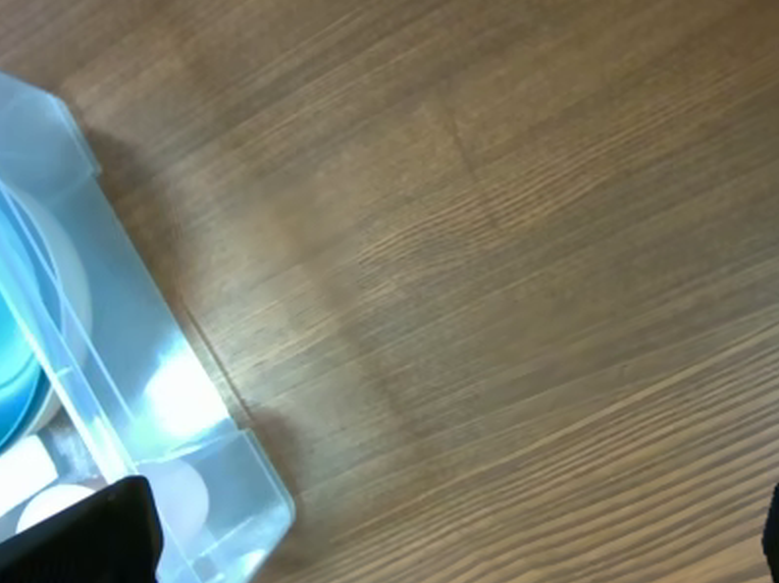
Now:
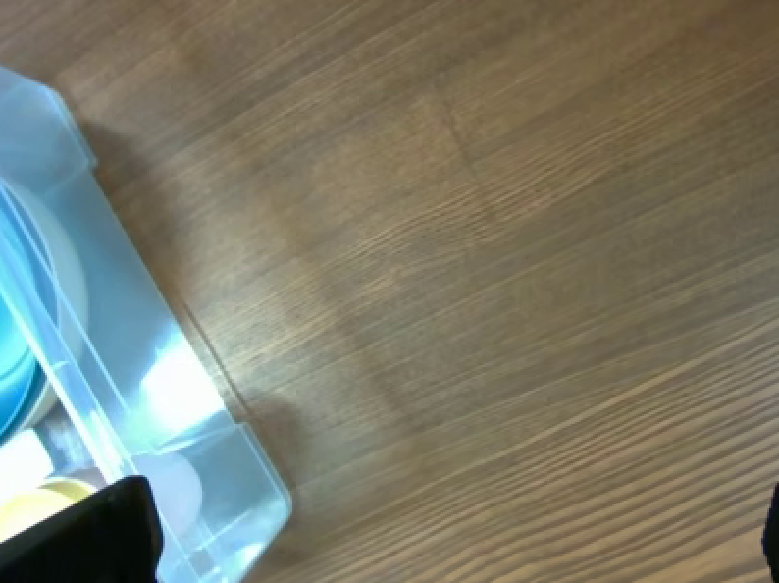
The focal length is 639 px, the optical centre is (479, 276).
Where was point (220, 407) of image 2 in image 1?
[224, 413]
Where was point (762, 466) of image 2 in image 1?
[765, 471]
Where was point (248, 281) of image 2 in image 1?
[251, 288]
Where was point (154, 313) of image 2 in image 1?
[157, 319]
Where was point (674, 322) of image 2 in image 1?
[676, 328]
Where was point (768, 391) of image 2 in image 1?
[770, 397]
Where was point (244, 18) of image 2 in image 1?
[247, 26]
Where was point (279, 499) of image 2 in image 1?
[282, 505]
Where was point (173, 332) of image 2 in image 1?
[177, 339]
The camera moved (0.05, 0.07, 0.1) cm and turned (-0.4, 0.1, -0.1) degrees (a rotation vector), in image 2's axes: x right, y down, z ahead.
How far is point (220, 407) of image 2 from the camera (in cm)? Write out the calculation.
In image 1: (224, 413)
Lens distortion: small
With the camera's turn undone = (224, 413) rotated by (0.4, -0.1, 0.1) degrees = (223, 408)
Shift in x = 223 - 220 = 3 px, too small to triangulate
Estimated depth: about 42.3 cm
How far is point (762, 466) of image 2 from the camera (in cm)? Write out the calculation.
In image 1: (765, 471)
Lens distortion: small
With the camera's turn undone = (765, 471) rotated by (0.4, -0.1, 0.1) degrees = (763, 466)
Shift in x = 763 - 762 = 1 px, too small to triangulate
Estimated depth: about 36.8 cm
